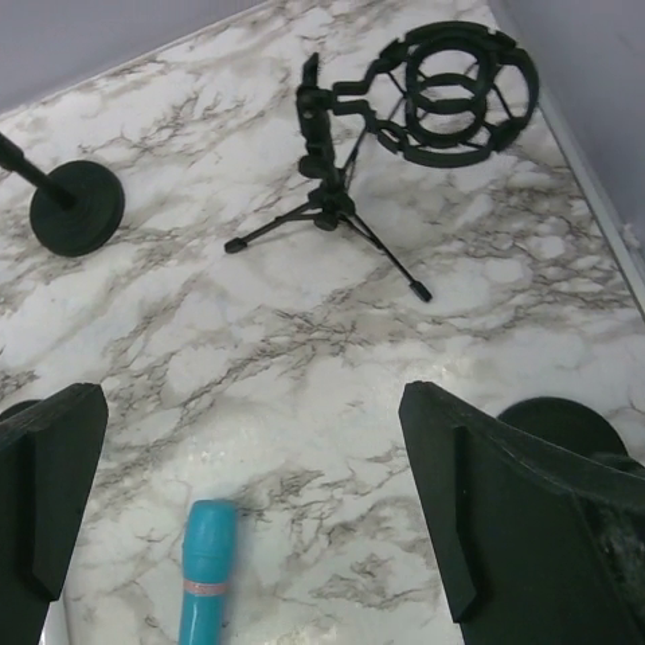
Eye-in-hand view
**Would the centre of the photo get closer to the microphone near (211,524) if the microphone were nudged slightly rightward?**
Yes.

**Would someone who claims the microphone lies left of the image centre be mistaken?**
No.

